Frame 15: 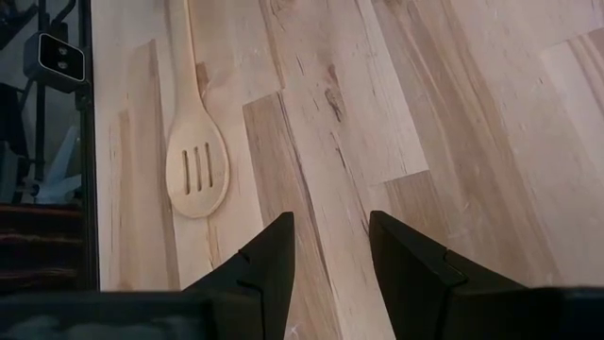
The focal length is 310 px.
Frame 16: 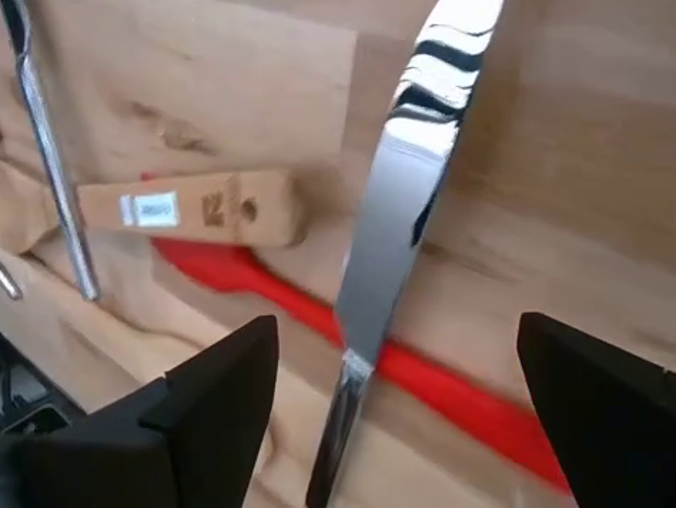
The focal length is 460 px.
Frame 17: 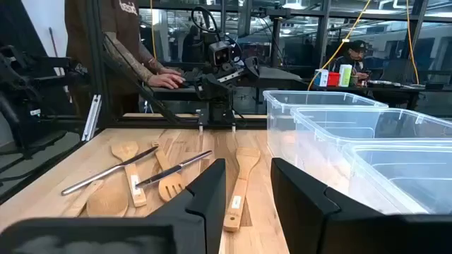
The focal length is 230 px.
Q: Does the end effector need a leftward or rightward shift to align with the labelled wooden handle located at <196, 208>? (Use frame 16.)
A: Hmm, left.
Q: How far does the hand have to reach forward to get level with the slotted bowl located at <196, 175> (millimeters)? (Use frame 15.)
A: I'd say 163 millimetres.
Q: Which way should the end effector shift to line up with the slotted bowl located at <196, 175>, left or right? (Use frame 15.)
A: Left, judging by the image.
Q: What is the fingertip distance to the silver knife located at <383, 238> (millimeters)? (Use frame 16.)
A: Estimated at 31 millimetres.
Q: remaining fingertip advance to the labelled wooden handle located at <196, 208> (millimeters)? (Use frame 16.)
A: The labelled wooden handle located at <196, 208> is 66 millimetres ahead.
